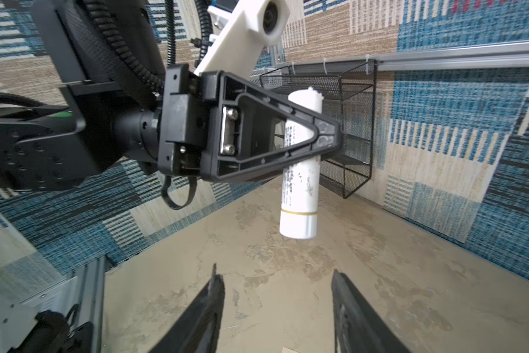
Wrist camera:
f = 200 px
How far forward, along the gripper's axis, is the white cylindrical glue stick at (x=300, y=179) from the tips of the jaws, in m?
0.049m
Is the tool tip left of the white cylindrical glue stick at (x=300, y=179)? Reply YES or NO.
YES
